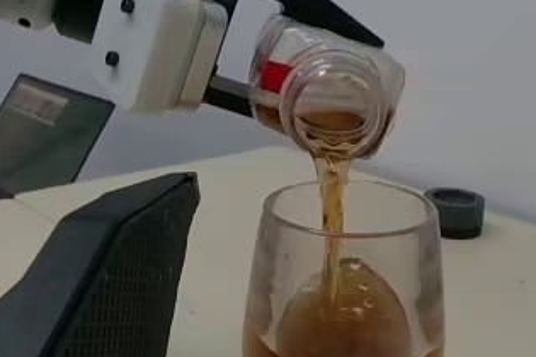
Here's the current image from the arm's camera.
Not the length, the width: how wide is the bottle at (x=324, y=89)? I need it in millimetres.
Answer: 56 millimetres
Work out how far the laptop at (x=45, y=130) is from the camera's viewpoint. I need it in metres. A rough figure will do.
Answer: 0.92 metres
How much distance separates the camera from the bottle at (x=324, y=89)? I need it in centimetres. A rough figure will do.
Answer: 23 centimetres
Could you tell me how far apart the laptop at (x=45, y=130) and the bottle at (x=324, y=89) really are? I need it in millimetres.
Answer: 809 millimetres
